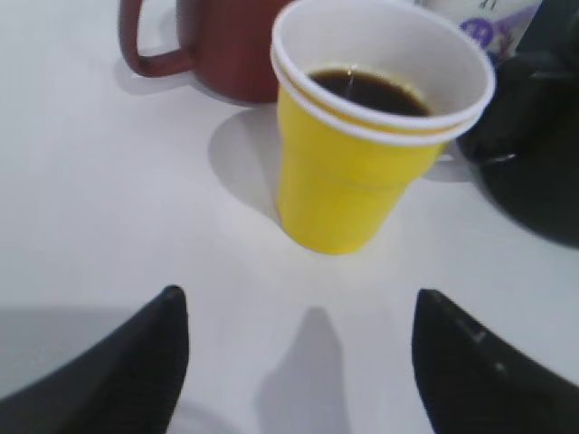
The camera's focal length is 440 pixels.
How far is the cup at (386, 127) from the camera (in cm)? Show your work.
Real span ≈ 6.1 cm
Endpoints: (279, 127), (471, 127)
Span in the image = 471 - 279 = 192 px
Depth = focal length · real span / span in the image = 440 · 6.1 / 192 = 14.0 cm
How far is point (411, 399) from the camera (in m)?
0.155
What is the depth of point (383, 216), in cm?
17.8
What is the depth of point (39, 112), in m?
0.220
